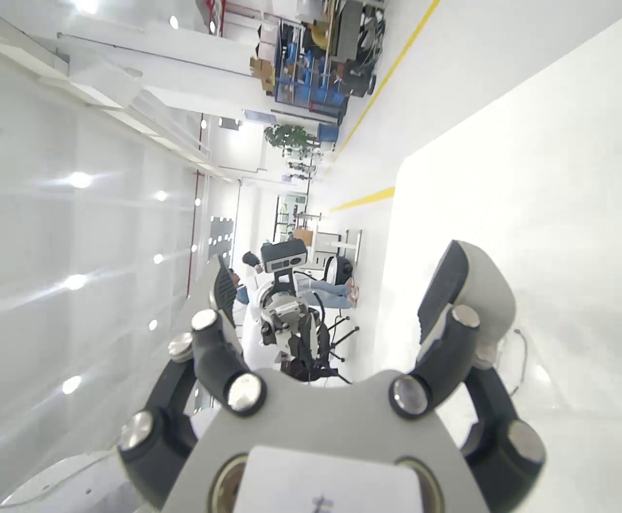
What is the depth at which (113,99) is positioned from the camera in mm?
4000

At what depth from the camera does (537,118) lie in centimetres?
25.0

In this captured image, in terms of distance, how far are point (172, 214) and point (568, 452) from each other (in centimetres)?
758.9

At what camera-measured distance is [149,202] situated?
17.610ft

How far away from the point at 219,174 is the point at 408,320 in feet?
26.064

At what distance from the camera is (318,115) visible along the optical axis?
16.924 ft

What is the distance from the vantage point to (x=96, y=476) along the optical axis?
0.337 m

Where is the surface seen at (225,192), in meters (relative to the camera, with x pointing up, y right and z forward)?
(1.619, -3.526, 7.309)

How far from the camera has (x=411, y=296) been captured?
0.448 metres

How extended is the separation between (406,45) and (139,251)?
6445 mm

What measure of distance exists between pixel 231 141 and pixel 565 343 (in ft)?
27.170

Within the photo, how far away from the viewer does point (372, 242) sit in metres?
2.500

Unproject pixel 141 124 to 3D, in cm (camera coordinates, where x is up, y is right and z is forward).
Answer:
(249.5, -408.1, 468.5)

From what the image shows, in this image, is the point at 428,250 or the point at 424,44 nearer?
the point at 428,250

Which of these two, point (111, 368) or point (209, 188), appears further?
point (209, 188)

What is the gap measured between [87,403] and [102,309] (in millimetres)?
1716

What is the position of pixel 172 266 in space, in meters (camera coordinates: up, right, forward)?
(-0.774, -4.478, 6.155)

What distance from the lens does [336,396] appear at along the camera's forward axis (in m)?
0.059

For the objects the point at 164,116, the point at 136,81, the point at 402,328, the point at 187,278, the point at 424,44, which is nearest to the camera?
the point at 402,328

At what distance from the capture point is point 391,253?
57.2 centimetres

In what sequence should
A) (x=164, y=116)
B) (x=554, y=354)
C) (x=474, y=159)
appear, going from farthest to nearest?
(x=164, y=116) > (x=474, y=159) > (x=554, y=354)

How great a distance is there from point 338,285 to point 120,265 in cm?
496.9

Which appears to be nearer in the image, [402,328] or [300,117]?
[402,328]
